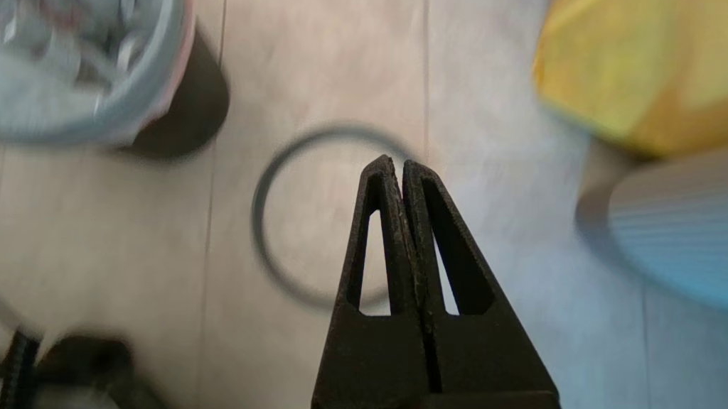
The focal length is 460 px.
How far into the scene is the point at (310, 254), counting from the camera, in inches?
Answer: 25.4 in
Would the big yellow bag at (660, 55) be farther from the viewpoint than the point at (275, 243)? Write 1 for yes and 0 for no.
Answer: 0
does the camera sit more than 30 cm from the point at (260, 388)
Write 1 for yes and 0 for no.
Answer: 1
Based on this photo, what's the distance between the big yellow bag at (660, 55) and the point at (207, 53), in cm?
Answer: 53.2 cm
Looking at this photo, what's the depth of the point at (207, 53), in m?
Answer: 0.574 m
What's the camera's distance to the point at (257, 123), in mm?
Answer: 662 mm
